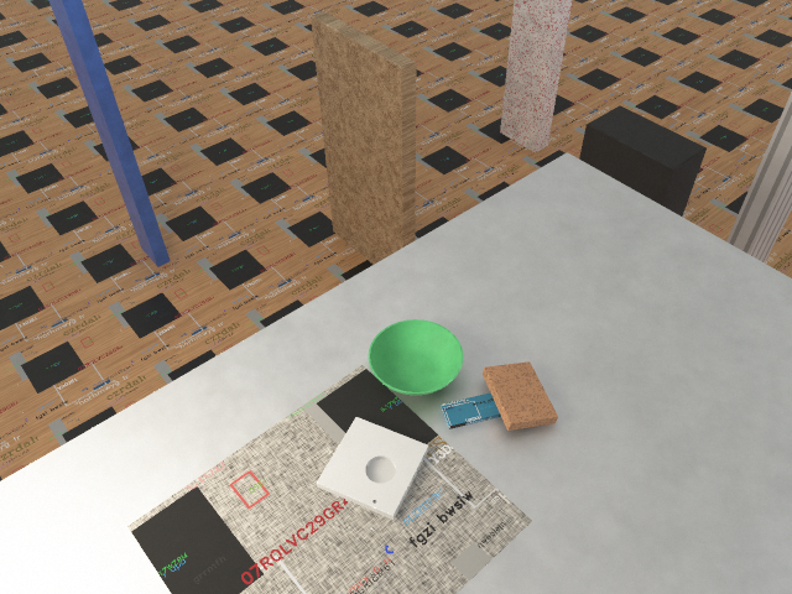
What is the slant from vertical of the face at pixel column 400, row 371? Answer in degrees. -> 89 deg
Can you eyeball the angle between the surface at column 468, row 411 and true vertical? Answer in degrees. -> 90 deg
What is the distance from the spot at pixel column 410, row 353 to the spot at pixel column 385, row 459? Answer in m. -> 0.203 m
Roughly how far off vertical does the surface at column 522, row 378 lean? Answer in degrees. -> 81 deg
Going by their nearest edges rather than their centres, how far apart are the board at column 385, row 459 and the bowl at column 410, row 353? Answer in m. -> 0.058 m
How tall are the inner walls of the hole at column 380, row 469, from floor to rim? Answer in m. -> 0.010 m
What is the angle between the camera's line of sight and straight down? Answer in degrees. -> 44 deg
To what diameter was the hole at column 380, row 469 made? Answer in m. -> 0.044 m
